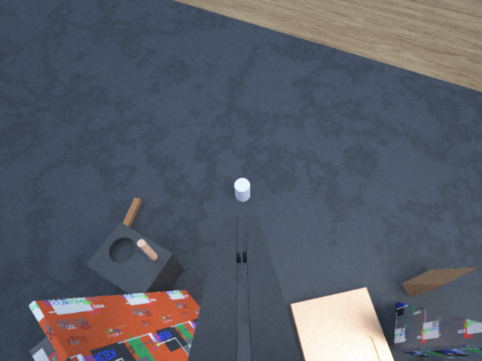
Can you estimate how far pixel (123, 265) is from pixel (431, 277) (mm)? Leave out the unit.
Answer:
326
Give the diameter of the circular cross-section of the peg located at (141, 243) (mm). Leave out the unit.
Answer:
7
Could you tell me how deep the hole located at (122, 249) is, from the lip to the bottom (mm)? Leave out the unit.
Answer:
10
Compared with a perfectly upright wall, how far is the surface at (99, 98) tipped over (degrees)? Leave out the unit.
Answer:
90
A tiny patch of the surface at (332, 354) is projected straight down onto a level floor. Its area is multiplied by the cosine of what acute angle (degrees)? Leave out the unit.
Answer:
0
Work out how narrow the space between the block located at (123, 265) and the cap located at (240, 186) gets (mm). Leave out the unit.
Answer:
112
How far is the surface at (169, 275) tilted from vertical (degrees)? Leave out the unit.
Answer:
0
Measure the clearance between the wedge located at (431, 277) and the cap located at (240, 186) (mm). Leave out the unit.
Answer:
209
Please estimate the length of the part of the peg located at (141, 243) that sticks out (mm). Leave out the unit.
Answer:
45
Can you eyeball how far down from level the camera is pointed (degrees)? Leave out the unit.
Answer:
61
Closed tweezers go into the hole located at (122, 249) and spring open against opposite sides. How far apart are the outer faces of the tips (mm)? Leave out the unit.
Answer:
27
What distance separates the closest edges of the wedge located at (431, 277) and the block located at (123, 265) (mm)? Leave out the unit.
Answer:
256
